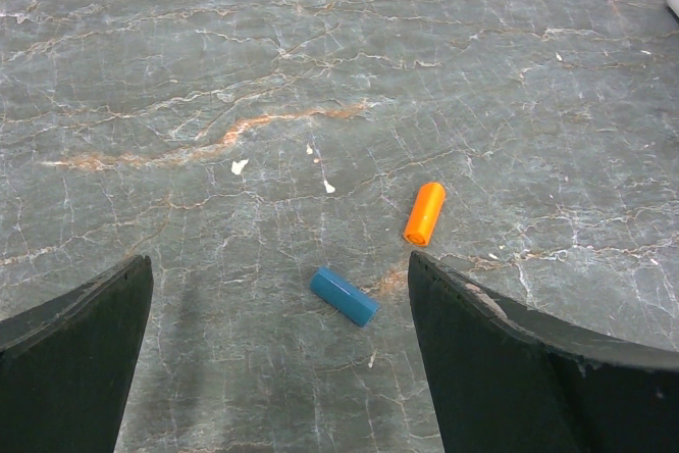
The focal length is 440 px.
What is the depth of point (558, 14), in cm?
29.2
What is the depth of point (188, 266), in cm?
20.2
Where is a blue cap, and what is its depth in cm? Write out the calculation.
Position in the image: (330, 287)
Opposite edges: (315, 275), (371, 316)
Apparent span = sqrt((371 - 315)**2 + (316 - 275)**2) = 69 px
Real span ~ 2.9 cm
Distance = focal length * real span / apparent span = 440 * 2.9 / 69 = 18.5 cm
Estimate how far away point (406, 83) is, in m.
0.259
